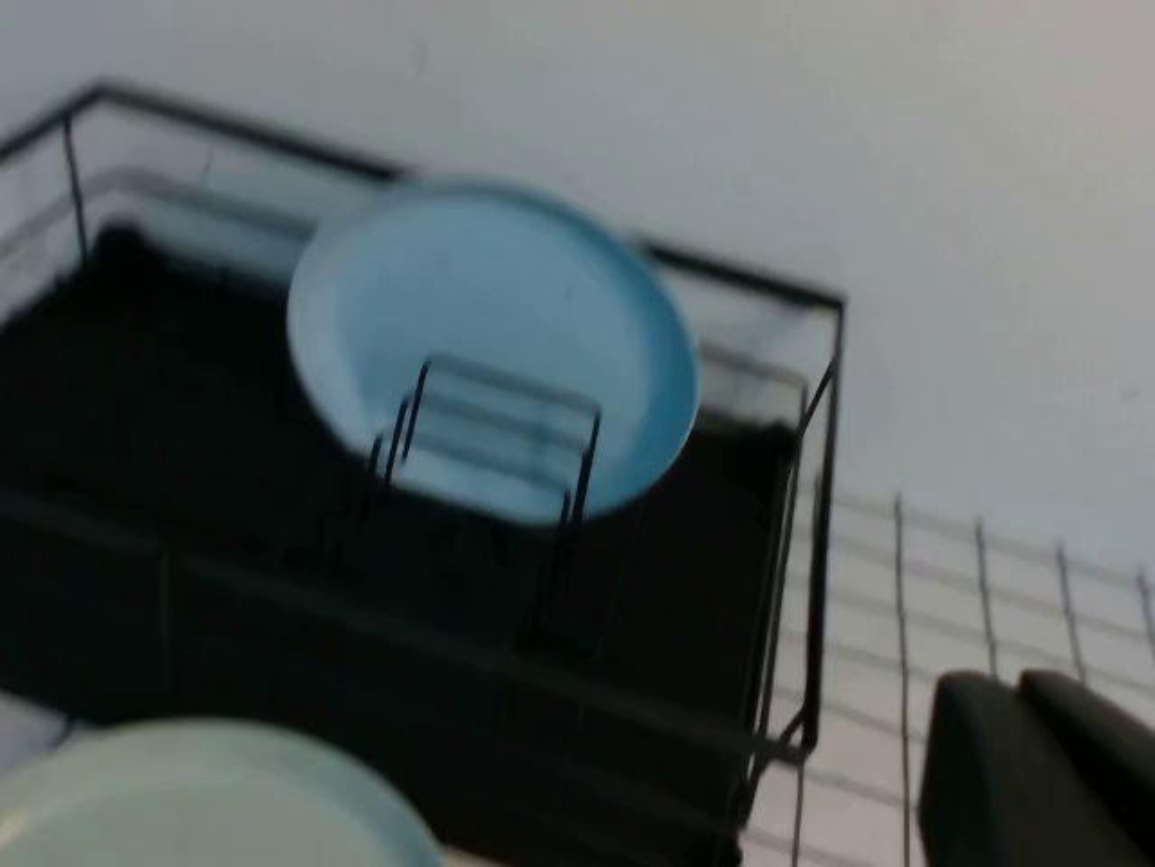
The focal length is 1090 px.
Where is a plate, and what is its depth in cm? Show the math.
Location: (547, 333)
Edge pixels: (445, 500), (542, 197)
Size in the image = √((542 - 445)² + (500 - 197)²) = 318 px
Actual size ≈ 15.0 cm
Depth = focal length × actual size / size in the image = 1090 × 15.0 / 318 = 51.4 cm
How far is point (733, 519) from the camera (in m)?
0.553
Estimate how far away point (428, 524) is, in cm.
51.0
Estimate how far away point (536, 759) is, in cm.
43.1
